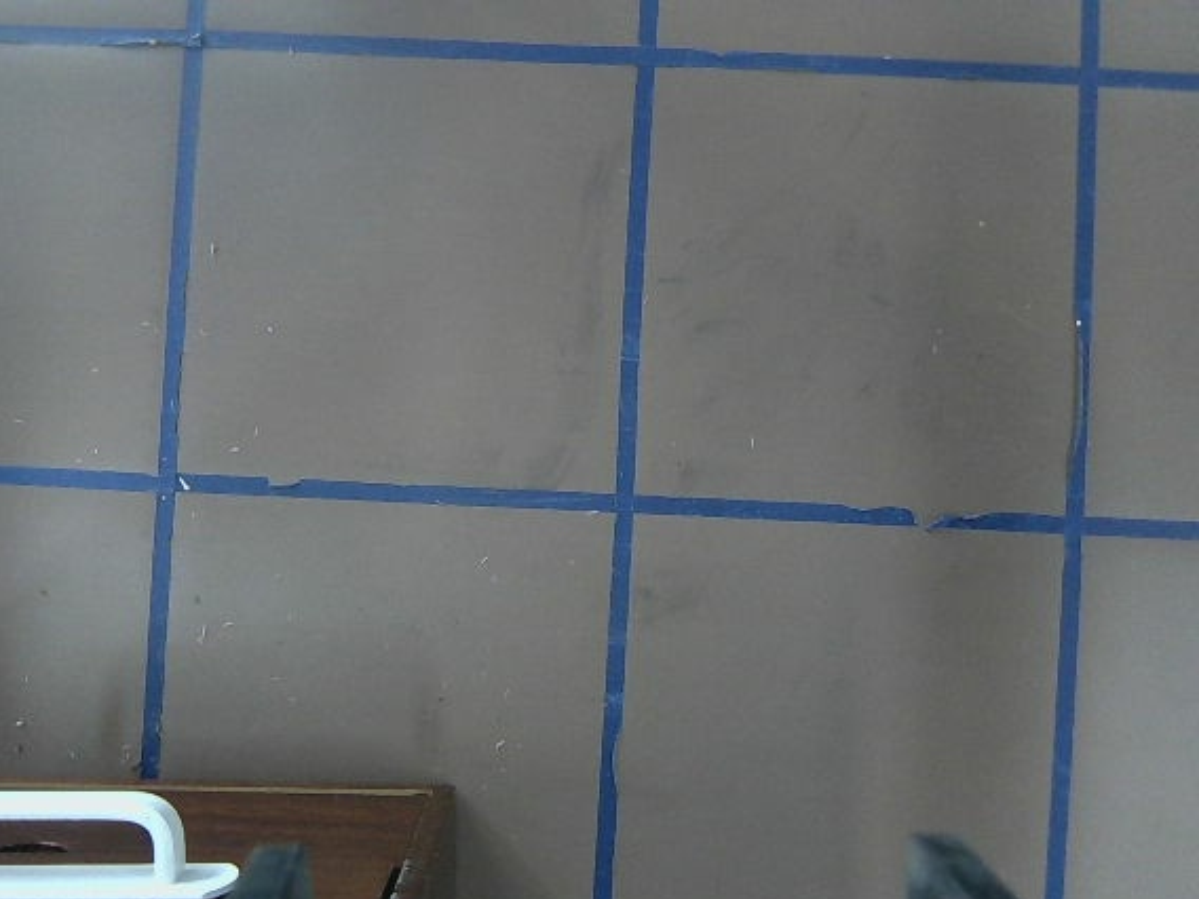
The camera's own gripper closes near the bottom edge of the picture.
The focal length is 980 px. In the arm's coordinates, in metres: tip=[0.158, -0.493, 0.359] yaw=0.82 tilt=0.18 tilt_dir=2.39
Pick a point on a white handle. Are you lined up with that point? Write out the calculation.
White handle: pixel (174, 881)
Where the gripper would land: (559, 668)
Offset right in the image: about -0.156 m
Offset up in the image: about -0.067 m
Image right, in the arm's axes = (cos(yaw), sin(yaw)) = (cos(0.82), sin(0.82)) = (0.682, 0.731)
Image up, in the arm's axes = (-sin(yaw), cos(yaw)) = (-0.731, 0.682)
Move = offset right * image right + offset up * image up = -0.156 * (0.682, 0.731) + (-0.067) * (-0.731, 0.682) = (-0.057, -0.160) m
Goal = tip + move = (0.158, -0.493) + (-0.057, -0.160) = (0.101, -0.653) m
Distance to move = sqrt((-0.057)^2 + (-0.160)^2) = 0.170 m
Lined up (within 0.02 m)? 0.170 >= 0.02, so no
